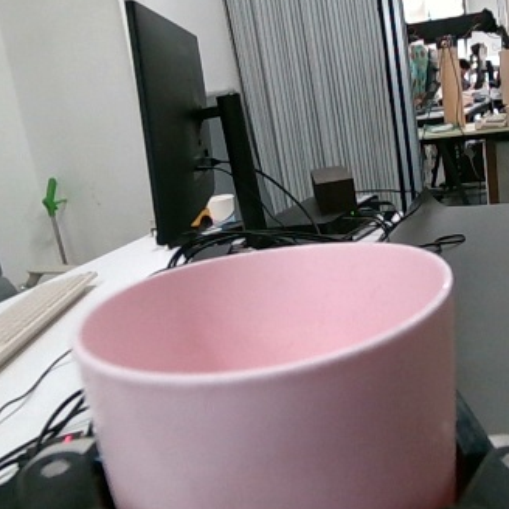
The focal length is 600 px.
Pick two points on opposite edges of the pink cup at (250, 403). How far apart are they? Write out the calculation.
True size ≈ 5.9 cm
Endpoints: (89, 403), (453, 403)
Apparent size = 453 - 89 = 364 px
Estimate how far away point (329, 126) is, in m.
2.667
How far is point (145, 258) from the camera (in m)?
1.363
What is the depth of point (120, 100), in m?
2.352
